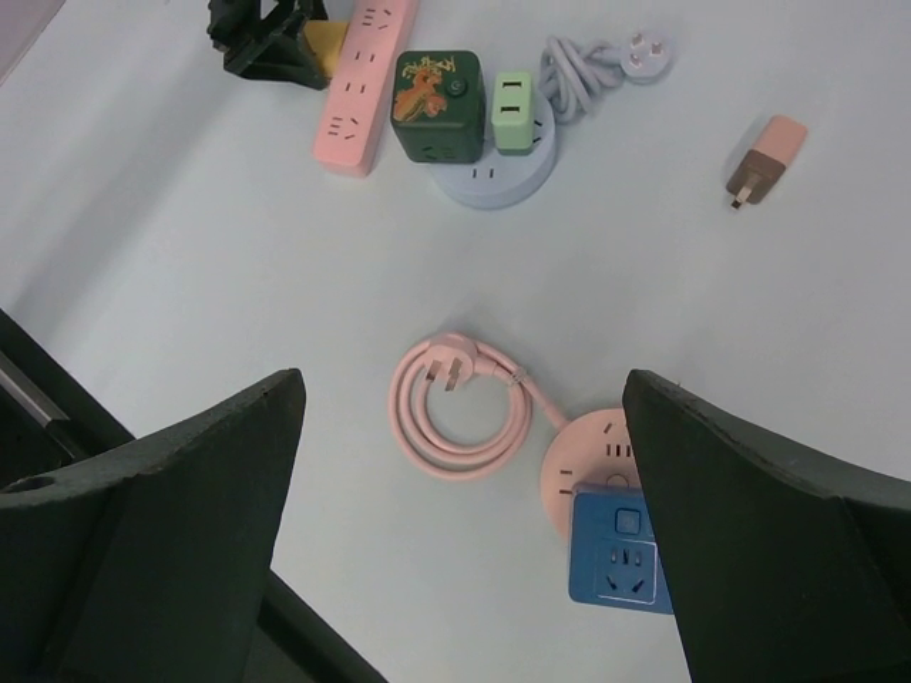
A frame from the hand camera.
**Question:** Which would the camera see as farther away: the blue cube @ (617, 567) or the pink-brown plug @ (767, 157)?
A. the pink-brown plug
B. the blue cube
**Answer:** A

**Question:** Set the gripper width for the light green adapter @ (514, 111): how wide is it?
A. 14 millimetres
B. 28 millimetres
**Answer:** B

**Question:** At what distance from the camera does the light green adapter @ (514, 111) appear?
A. 204 millimetres
B. 374 millimetres
**Answer:** B

**Question:** Judging from the image, how far is the blue cube @ (617, 567) from the pink-brown plug @ (767, 157)?
A. 132 millimetres
B. 290 millimetres
**Answer:** B

**Question:** Quick check: how far is the pale round socket @ (491, 178) from the round pink socket @ (584, 477)?
A. 112 millimetres
B. 226 millimetres
**Answer:** B

